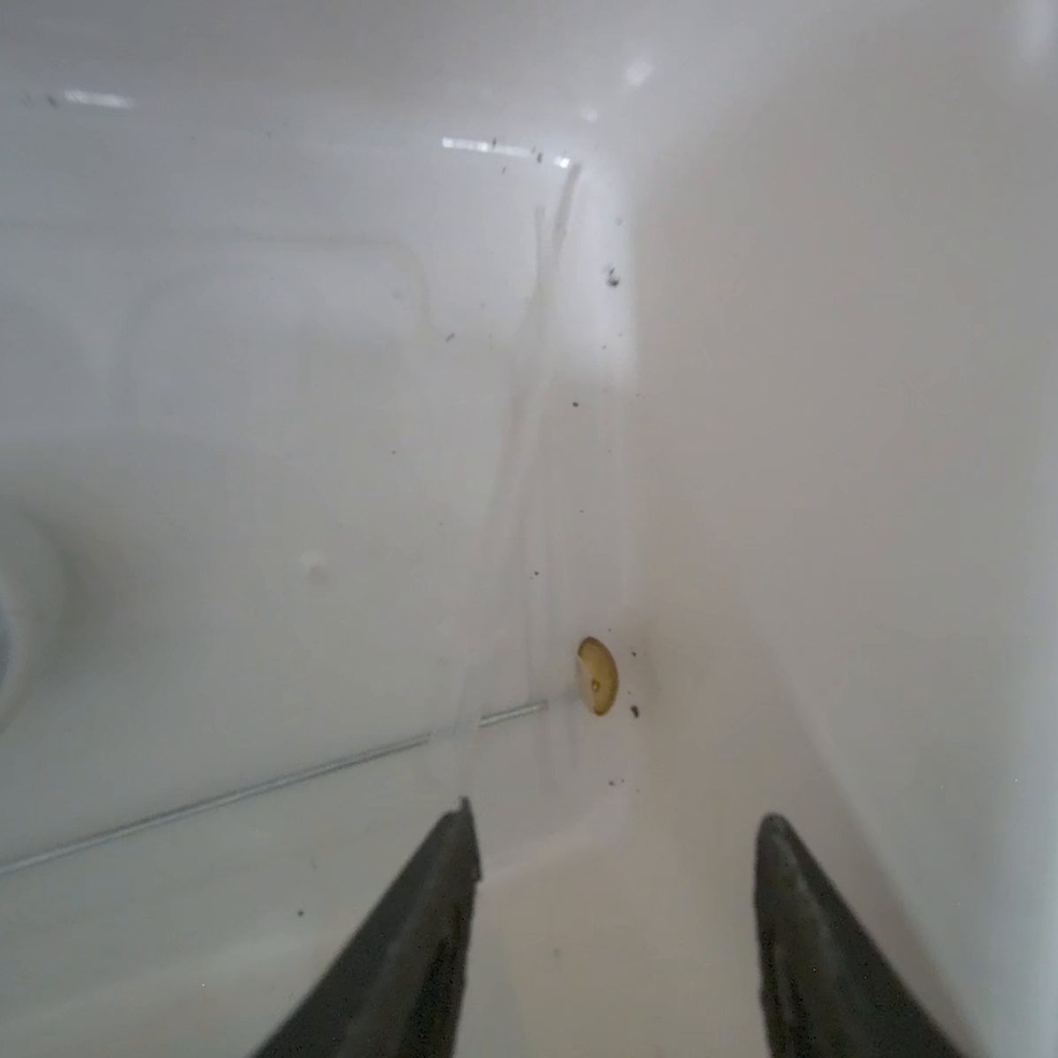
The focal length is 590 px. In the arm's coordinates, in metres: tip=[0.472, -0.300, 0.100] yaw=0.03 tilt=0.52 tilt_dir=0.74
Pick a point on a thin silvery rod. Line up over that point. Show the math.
Thin silvery rod: at (170, 816)
Where the gripper would land: (499, 672)
Offset right in the picture: about -0.076 m
Offset up in the picture: about -0.020 m
Picture right, in the arm's axes = (cos(yaw), sin(yaw)) = (cos(0.03), sin(0.03)) = (1.000, 0.030)
Picture up, in the arm's axes = (-sin(yaw), cos(yaw)) = (-0.030, 1.000)
Move = offset right * picture right + offset up * picture up = -0.076 * (1.000, 0.030) + (-0.020) * (-0.030, 1.000) = (-0.075, -0.022) m
Target = tip + move = (0.472, -0.300) + (-0.075, -0.022) = (0.397, -0.322) m
Distance to move = sqrt((-0.075)^2 + (-0.022)^2) = 0.078 m
Lined up already (within 0.02 m)? 0.078 >= 0.02, so no
